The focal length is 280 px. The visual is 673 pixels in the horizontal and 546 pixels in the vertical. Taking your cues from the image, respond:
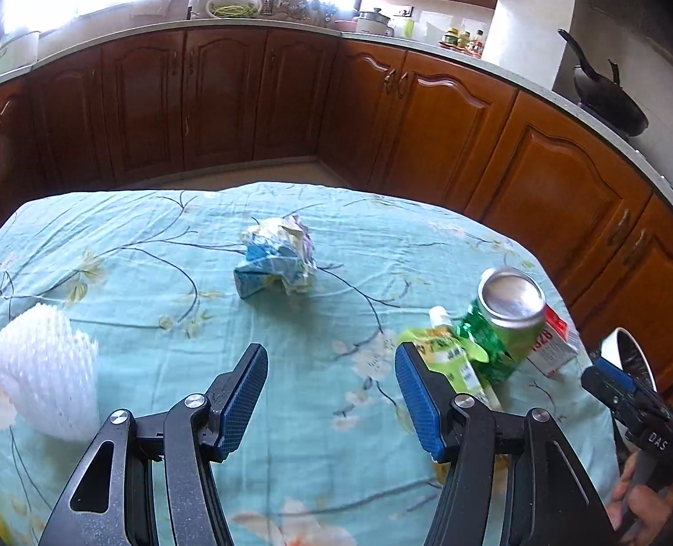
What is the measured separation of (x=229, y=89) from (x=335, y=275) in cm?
116.3

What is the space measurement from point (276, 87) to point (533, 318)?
132.7 cm

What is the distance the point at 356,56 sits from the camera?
94.9 cm

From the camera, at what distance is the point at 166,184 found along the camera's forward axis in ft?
3.527

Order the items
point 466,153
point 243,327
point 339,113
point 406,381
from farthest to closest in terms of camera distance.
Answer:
point 339,113 → point 466,153 → point 243,327 → point 406,381

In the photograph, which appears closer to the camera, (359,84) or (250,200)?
(250,200)

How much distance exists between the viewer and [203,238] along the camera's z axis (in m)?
0.233

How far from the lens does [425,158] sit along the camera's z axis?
2.891 ft

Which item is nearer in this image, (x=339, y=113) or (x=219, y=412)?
(x=219, y=412)

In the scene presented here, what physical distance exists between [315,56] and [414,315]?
1.325 metres

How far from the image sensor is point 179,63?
2.398 feet

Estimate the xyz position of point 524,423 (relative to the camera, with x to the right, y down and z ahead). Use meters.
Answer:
(0.061, 0.048, 0.064)

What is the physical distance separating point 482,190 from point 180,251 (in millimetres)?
822

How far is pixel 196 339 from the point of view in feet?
0.544

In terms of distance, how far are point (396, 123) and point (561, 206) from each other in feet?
2.184

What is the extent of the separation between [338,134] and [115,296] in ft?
4.203

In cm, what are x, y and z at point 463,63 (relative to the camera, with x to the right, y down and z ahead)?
(40.2, -65.3, 60.7)

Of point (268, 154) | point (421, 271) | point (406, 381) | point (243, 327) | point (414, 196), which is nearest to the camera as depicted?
point (406, 381)

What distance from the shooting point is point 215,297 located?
0.193 metres

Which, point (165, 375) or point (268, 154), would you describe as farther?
point (268, 154)

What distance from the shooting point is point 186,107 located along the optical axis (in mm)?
894

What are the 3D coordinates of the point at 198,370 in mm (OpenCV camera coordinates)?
(-87, 62, 152)

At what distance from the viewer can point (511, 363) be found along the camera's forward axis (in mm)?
148
